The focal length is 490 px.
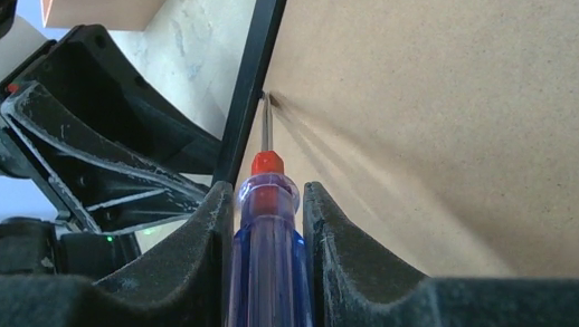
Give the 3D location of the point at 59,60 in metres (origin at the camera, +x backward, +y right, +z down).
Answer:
(-0.262, -0.127, -0.057)

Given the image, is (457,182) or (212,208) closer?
(212,208)

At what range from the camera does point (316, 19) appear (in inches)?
7.99

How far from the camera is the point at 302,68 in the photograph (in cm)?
21.5

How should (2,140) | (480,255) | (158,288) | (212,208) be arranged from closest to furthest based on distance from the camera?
1. (158,288)
2. (212,208)
3. (480,255)
4. (2,140)

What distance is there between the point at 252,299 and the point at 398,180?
83 mm

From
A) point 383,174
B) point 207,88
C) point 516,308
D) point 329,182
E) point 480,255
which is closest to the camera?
point 516,308

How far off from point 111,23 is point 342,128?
32.1cm

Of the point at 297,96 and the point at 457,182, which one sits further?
the point at 297,96

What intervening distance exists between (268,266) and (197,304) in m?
0.045

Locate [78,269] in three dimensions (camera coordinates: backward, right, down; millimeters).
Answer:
(-530, -232, 116)

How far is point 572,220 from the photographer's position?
124mm

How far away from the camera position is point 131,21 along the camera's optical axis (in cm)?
43.7

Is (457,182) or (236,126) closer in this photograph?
(457,182)

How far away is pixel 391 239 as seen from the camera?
0.579 ft

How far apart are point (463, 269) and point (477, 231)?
14mm

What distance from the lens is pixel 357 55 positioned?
0.606ft

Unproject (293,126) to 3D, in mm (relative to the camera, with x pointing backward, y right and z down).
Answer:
(-224, 2, -17)

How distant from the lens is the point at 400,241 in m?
0.173

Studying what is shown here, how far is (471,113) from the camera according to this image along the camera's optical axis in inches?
5.74

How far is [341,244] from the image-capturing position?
0.309 ft

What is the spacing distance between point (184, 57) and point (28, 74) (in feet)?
0.483

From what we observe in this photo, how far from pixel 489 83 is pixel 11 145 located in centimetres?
23.1
